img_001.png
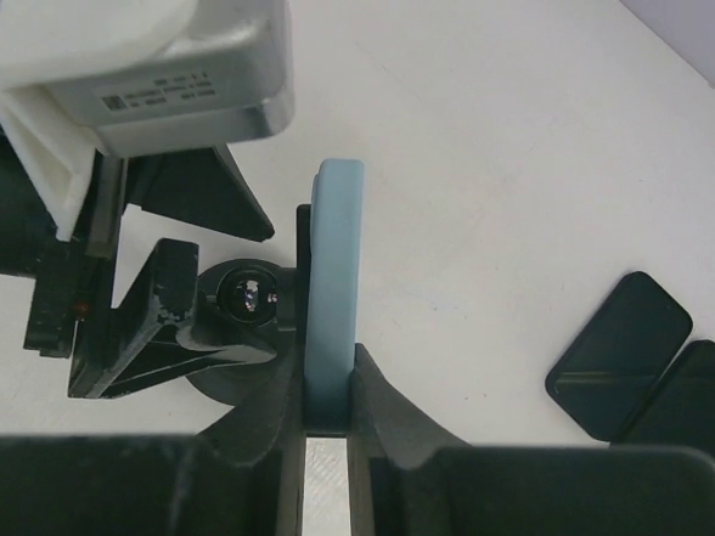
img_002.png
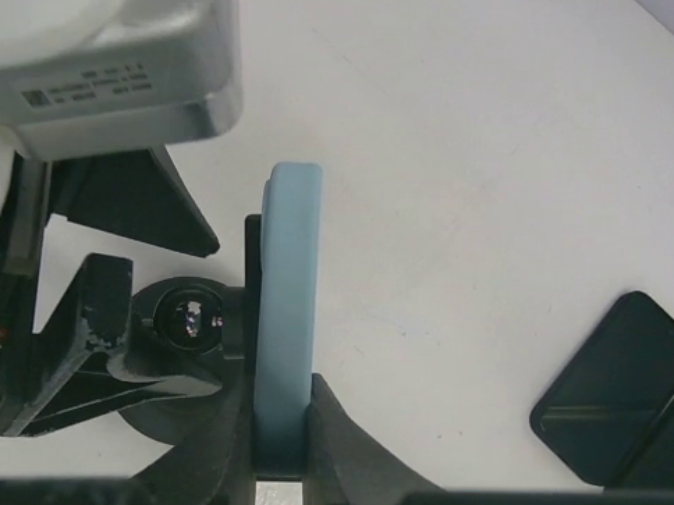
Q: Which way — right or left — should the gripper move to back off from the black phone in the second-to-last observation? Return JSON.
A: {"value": "left"}
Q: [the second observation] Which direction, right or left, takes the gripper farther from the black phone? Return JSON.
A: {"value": "left"}
